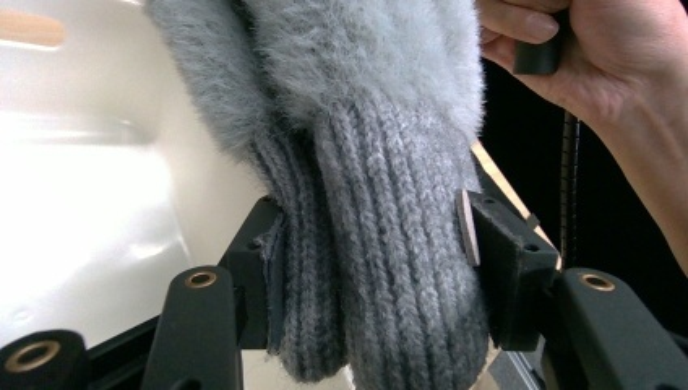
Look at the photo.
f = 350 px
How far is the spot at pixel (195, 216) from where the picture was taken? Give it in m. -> Approximately 0.24 m
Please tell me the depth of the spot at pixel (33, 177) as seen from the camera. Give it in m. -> Approximately 0.21 m
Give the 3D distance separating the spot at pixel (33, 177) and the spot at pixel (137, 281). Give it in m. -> Approximately 0.09 m
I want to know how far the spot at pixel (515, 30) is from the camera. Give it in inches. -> Approximately 8 in
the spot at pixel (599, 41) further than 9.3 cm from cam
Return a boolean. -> True
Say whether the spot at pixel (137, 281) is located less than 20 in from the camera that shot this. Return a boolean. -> True
